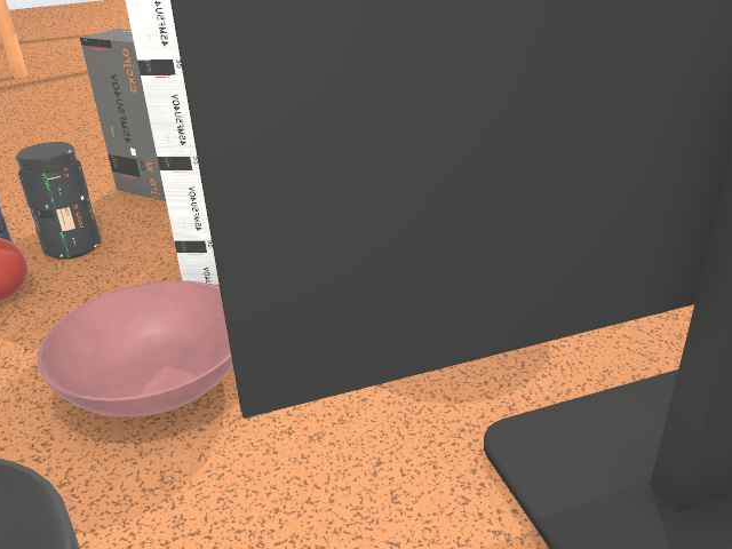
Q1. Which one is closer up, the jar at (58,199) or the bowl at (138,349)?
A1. The bowl, it seems.

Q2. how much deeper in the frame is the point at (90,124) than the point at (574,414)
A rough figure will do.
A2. 69 cm.

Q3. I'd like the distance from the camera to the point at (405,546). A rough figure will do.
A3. Close to 41 cm.

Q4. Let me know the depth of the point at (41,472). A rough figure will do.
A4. Maybe 48 cm.

